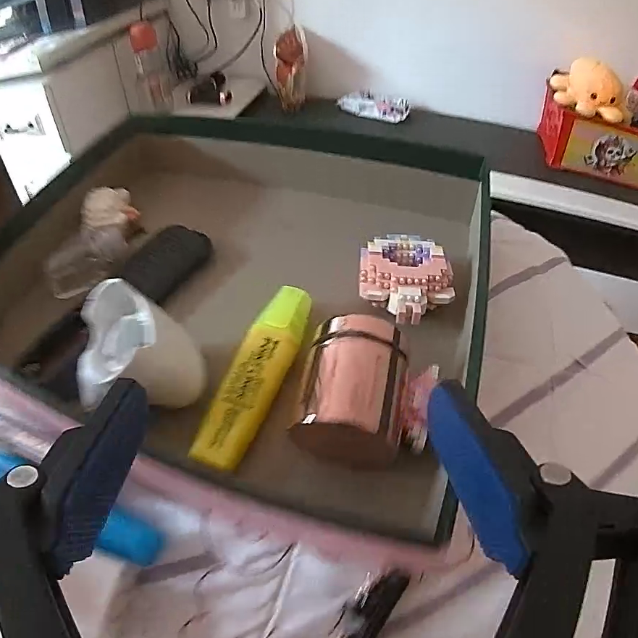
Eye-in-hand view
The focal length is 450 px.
Which of the black remote or the white plug adapter would a ball rolled straight from the camera at constant speed take longer to hit, if aimed at each in turn?
A. the white plug adapter
B. the black remote
B
If a caption for this image read 'the rose-gold jar is on the right, the blue tube is on the left', would the caption contain an error?
A. yes
B. no
B
If both were identical tools, which would look larger to this wrist camera, the black remote or the rose-gold jar?
A. the black remote
B. the rose-gold jar
B
Would light from a torch held at the white plug adapter have to travel right or left across the picture to reach the pink brick toy?
A. right
B. left
A
Suppose the pink brick toy gets towed away from the blue tube. Which side of the pink brick toy is at the back, right or left?
A. right
B. left
B
Suppose scene points in front of the lens get negative z values. Which object's z is the maximum of the two, the pink brick toy or the white plug adapter?
A. the white plug adapter
B. the pink brick toy
A
